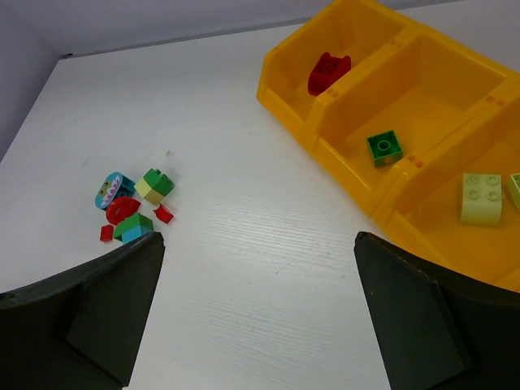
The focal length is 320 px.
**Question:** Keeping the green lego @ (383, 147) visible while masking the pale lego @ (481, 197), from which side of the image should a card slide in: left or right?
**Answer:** Right

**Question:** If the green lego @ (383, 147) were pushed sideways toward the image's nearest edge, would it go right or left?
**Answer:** Right

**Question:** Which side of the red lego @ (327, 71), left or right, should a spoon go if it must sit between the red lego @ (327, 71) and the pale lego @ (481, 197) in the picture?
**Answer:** Right

